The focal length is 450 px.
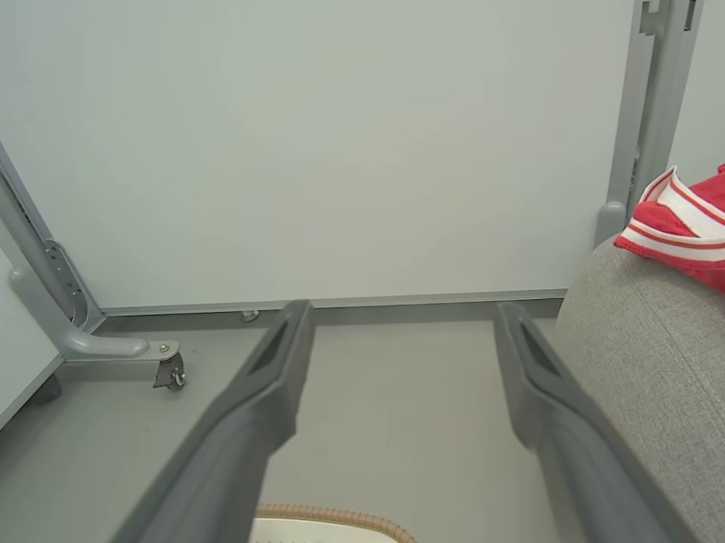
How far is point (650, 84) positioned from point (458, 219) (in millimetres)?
314

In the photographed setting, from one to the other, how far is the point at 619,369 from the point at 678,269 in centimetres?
9.1

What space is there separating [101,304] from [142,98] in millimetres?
457

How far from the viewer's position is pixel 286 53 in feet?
2.144

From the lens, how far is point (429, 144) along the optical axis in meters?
0.683

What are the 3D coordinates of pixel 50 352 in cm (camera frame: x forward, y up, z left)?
(83.1, -14.5, 56.0)

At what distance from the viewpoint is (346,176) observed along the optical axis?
730 millimetres

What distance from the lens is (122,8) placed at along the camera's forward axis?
656 mm

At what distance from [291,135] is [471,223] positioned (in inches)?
12.10

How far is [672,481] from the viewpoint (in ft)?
0.786

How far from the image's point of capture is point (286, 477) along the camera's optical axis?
637mm

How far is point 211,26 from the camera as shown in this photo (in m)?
0.651

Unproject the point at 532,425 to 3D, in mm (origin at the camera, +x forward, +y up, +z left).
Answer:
(80, -28, -31)

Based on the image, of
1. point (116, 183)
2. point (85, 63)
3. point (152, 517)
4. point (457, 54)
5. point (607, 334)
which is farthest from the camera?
point (116, 183)

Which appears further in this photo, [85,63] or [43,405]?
[43,405]

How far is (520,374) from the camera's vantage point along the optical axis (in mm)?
83

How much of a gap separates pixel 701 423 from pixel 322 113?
60.2cm

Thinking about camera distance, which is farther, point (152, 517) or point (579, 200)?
point (579, 200)

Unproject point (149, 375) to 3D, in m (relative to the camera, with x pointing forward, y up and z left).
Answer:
(0.893, -0.201, 0.412)

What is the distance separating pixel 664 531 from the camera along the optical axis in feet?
0.171

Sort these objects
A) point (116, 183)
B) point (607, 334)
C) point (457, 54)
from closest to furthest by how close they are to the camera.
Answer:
point (607, 334) < point (457, 54) < point (116, 183)

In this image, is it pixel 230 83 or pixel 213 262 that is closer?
pixel 230 83

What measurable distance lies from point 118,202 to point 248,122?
0.296 meters
